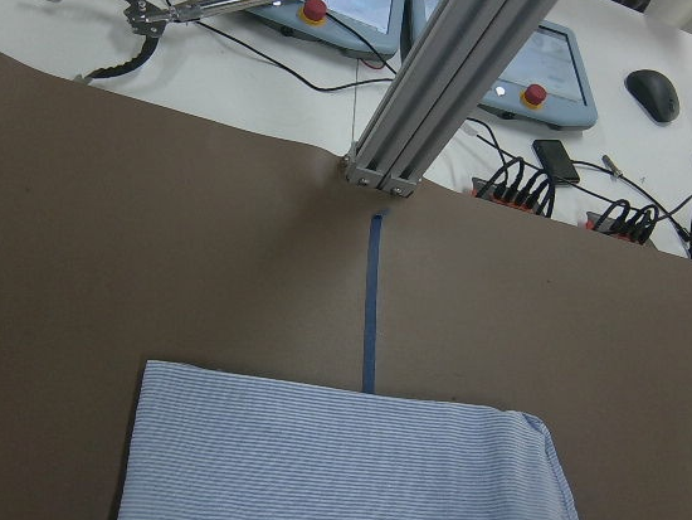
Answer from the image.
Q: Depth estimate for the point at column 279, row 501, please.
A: The camera is 385 mm from the point at column 279, row 501.
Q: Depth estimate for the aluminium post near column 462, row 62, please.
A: The camera is 428 mm from the aluminium post near column 462, row 62.
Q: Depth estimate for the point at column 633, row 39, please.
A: The camera is 1091 mm from the point at column 633, row 39.
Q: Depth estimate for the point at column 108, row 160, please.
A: The camera is 467 mm from the point at column 108, row 160.
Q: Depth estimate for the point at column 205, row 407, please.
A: The camera is 399 mm from the point at column 205, row 407.
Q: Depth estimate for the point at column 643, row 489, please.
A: The camera is 495 mm from the point at column 643, row 489.
